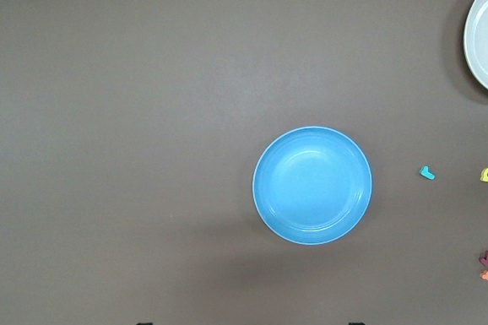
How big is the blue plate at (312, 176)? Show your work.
Physical size: about 19.6 cm
Edges: (252, 185), (371, 185)
Size in the image = 371 - 252 = 119 px
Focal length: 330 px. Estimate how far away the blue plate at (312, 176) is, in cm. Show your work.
Distance from the camera = focal length * physical size / size in the image = 330 * 19.6 / 119 = 54.4 cm
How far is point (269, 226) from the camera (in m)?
0.55
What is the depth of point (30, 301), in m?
0.59
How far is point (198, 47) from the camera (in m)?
0.52
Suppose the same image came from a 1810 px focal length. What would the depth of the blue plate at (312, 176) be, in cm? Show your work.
Distance from the camera = focal length * physical size / size in the image = 1810 * 19.6 / 119 = 298.1 cm
